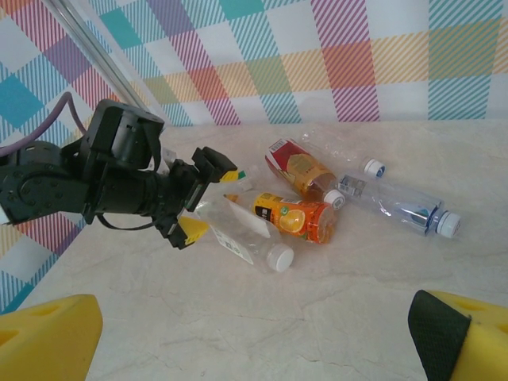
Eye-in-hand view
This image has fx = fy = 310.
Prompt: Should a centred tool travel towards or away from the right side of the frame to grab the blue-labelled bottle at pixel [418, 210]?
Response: towards

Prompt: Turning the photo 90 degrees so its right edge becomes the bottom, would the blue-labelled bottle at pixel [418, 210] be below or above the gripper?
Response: below

